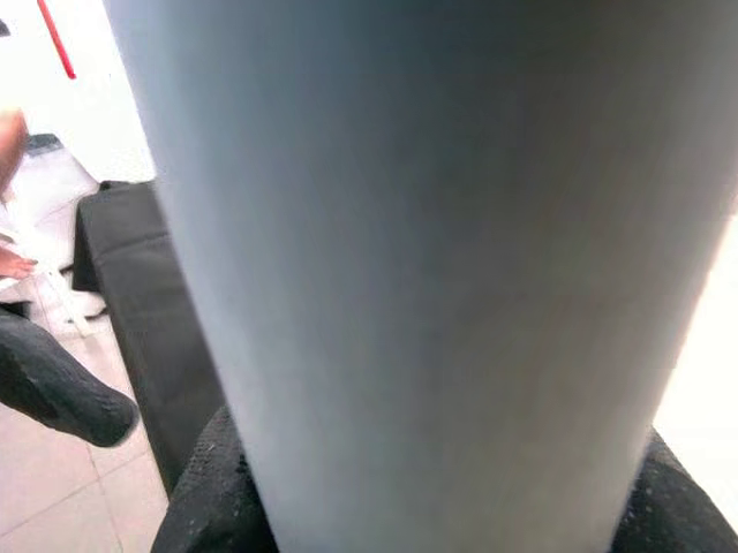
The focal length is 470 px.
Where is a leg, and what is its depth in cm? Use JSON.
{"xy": [404, 264], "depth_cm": 4.9}
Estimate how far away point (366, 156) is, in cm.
4.6
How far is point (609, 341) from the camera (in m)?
0.052
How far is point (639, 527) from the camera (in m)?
0.063
